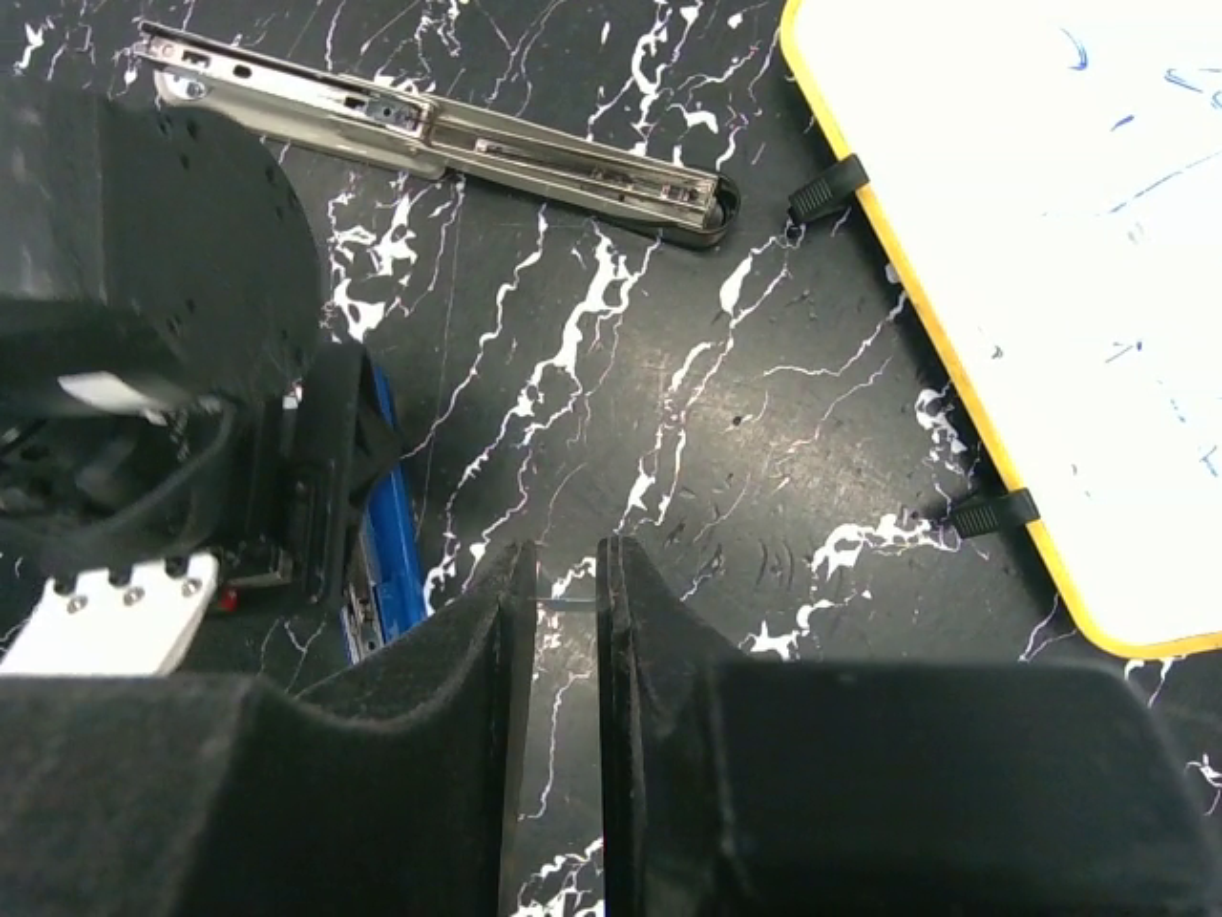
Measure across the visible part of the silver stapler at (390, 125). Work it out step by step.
Real span: about 28.5 cm
Endpoints: (145, 61), (736, 216)
Span in the image = sqrt((736 - 145)^2 + (216 - 61)^2) = 611 px
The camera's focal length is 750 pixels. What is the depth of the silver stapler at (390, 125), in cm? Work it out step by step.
Distance = focal length * real span / span in the image = 750 * 28.5 / 611 = 35.0 cm
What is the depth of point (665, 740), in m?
0.046
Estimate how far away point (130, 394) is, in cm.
14.6
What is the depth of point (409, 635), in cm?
9.1
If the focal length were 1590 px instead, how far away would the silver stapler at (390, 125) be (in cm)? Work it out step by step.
Distance = focal length * real span / span in the image = 1590 * 28.5 / 611 = 74.2 cm
